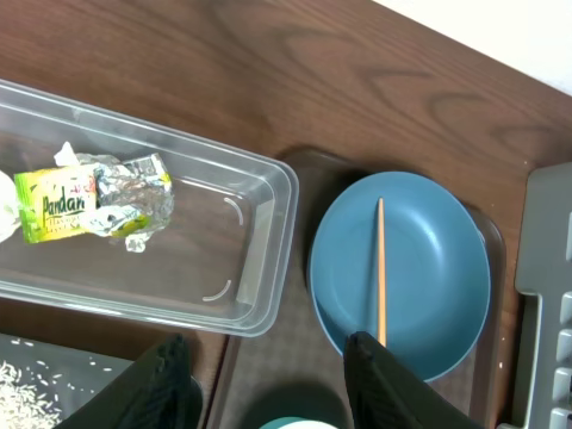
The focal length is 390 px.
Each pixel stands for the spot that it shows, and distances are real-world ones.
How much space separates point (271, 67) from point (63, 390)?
364 millimetres

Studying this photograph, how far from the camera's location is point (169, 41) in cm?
38.4

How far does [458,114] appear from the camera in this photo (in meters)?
0.50

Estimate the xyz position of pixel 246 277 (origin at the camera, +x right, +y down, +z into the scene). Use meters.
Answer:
(-0.037, 0.057, 0.349)

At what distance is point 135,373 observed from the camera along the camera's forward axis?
69 millimetres

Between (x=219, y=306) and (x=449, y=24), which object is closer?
(x=219, y=306)

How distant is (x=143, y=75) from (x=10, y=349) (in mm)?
269

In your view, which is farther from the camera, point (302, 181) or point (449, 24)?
point (449, 24)

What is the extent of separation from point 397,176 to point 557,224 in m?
0.20

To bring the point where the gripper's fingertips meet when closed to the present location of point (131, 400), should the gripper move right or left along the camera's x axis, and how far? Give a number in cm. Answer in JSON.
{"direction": "left", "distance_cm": 1.8}

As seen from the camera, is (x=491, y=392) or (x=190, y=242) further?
(x=491, y=392)

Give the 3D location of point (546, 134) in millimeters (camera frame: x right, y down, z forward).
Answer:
(353, -109, 543)

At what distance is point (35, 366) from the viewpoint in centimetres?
30.0

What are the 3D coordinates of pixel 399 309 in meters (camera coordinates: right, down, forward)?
(0.120, 0.101, 0.417)

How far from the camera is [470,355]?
0.44 meters

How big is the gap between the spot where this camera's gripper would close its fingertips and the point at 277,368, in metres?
0.30

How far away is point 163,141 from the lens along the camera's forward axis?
0.28 meters

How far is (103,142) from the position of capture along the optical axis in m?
0.30

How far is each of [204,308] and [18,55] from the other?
0.935 ft

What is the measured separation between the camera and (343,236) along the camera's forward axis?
40.8 centimetres

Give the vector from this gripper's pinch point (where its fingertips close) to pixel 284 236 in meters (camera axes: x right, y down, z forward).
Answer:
(0.005, -0.018, 0.193)

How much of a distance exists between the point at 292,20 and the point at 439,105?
206mm

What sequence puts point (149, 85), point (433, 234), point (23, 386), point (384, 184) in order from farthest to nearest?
point (433, 234)
point (384, 184)
point (149, 85)
point (23, 386)

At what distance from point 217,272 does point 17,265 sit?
169mm

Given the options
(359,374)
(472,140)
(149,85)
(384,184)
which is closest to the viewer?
(359,374)

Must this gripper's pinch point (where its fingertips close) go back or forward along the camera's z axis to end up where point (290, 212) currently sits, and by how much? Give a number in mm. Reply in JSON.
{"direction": "forward", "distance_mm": 197}

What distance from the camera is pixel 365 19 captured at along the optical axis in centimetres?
47.0
